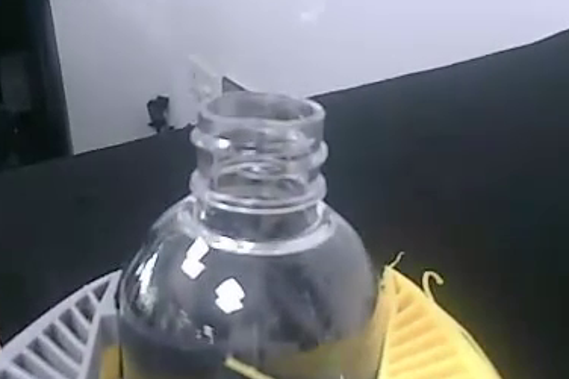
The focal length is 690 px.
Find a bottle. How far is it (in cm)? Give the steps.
Pixel: (251, 329)
Edge pixels: (120, 328), (382, 328)
Size in pixels = 382 - 120 = 262 px
True size ~ 4.2 cm
Distance = focal length * true size / size in pixels = 690 * 4.2 / 262 = 11.1 cm
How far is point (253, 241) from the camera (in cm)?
10.5
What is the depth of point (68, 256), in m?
0.407
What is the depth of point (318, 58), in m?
1.291
